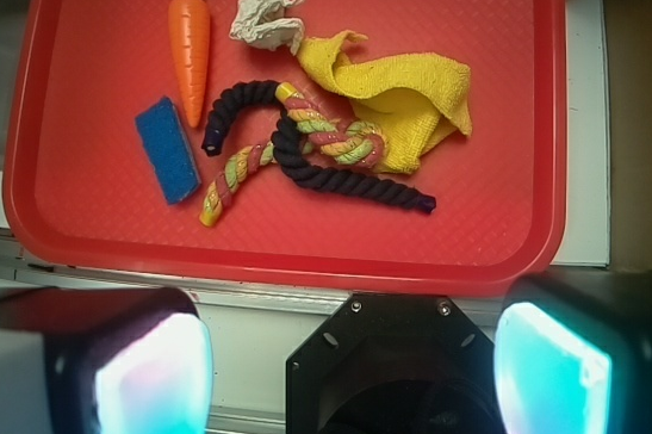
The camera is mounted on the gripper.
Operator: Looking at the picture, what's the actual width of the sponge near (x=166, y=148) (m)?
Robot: about 0.03 metres
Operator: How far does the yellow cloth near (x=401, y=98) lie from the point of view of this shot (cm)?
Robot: about 26 centimetres
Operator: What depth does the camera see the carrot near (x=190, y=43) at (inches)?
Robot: about 11 inches
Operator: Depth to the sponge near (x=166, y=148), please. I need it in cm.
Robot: about 29 centimetres
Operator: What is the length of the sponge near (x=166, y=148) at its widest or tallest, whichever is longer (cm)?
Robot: about 7 centimetres
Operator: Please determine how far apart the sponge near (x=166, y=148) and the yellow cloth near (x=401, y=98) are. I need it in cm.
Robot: about 17 centimetres
